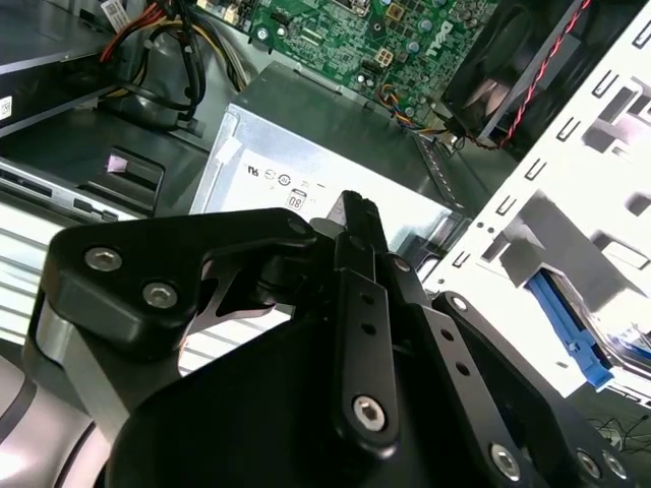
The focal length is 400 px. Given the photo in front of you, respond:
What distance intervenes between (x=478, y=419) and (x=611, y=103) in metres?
0.338

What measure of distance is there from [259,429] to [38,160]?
267mm

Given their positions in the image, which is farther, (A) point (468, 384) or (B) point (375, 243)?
(B) point (375, 243)

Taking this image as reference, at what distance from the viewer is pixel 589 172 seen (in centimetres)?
36.7

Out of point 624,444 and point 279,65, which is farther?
point 624,444

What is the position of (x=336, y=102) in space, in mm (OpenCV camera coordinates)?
(9, -107, 308)

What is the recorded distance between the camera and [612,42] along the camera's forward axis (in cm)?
16.4

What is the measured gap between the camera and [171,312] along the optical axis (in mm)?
71

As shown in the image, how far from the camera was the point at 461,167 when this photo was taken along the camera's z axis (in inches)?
11.23

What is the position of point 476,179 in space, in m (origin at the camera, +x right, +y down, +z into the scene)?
(0.097, -0.040, 0.255)

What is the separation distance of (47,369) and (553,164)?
8.21 inches

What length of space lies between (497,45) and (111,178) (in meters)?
0.229

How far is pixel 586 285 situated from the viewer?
294mm

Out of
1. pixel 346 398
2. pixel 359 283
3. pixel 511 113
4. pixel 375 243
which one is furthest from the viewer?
pixel 511 113

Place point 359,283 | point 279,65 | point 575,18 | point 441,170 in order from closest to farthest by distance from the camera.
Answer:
point 359,283 → point 575,18 → point 441,170 → point 279,65

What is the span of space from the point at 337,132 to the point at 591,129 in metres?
0.250

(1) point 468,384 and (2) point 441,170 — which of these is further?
(2) point 441,170

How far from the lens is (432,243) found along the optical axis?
23.1 centimetres

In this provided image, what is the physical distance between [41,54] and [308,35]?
0.176 metres

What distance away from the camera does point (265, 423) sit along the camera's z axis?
0.063 metres

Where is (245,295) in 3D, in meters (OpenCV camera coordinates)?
(-0.022, 0.015, 0.112)

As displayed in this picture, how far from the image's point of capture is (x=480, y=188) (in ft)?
0.802

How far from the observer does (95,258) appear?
75mm
